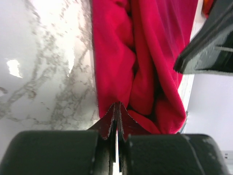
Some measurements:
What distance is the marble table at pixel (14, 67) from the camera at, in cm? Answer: 7.9 centimetres
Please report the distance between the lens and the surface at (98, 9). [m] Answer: 0.113 metres
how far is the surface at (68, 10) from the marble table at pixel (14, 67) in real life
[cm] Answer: 5.2 centimetres
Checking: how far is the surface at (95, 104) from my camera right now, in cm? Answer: 14.1 centimetres
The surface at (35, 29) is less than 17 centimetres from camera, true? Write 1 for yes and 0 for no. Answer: 1
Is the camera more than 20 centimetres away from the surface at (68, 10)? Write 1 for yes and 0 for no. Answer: 0
